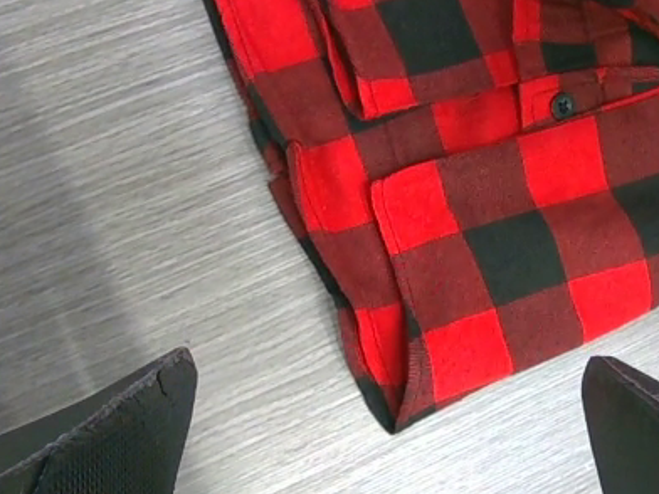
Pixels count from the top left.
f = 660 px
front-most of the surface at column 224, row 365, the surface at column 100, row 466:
The surface at column 100, row 466.
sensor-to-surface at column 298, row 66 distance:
12 inches.
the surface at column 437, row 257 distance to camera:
12 inches.
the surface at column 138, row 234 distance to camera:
12 inches.
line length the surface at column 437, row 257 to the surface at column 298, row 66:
4 inches.
